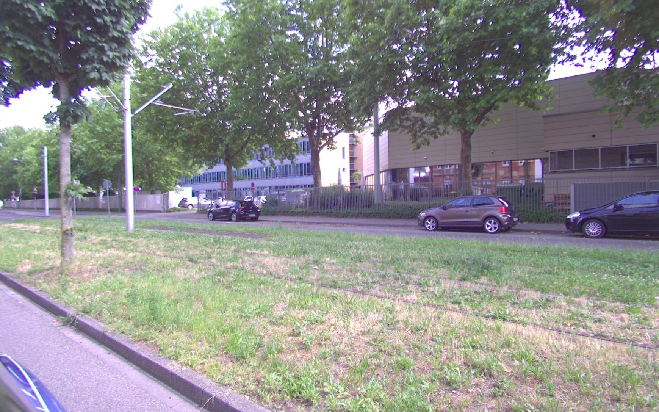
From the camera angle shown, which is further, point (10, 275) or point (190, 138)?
point (190, 138)

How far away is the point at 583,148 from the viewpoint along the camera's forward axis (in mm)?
18504

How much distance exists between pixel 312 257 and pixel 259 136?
86.4 feet

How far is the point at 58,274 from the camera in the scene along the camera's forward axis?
268 inches

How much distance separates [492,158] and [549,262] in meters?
19.8

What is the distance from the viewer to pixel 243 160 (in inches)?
1478

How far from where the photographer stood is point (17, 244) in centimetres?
1285

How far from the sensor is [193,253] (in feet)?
32.3

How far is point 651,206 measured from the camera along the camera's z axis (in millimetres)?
11030

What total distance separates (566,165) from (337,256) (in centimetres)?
2008

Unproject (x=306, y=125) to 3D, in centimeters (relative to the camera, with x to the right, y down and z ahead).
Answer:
(-167, -571, 2753)

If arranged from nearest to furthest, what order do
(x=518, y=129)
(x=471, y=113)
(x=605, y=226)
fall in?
(x=605, y=226), (x=471, y=113), (x=518, y=129)

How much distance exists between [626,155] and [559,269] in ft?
65.4

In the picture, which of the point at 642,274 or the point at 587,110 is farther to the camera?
the point at 587,110

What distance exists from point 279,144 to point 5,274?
23.8 metres

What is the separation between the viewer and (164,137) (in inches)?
1371

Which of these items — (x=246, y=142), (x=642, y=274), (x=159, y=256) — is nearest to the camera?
(x=642, y=274)

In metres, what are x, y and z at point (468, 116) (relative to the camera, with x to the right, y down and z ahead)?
(5.60, -3.53, 15.15)

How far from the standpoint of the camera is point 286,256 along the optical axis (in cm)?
894

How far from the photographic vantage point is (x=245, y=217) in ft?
79.2

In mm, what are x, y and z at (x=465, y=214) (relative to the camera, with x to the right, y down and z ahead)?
(5297, 330, 14660)

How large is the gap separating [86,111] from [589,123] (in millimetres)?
20579
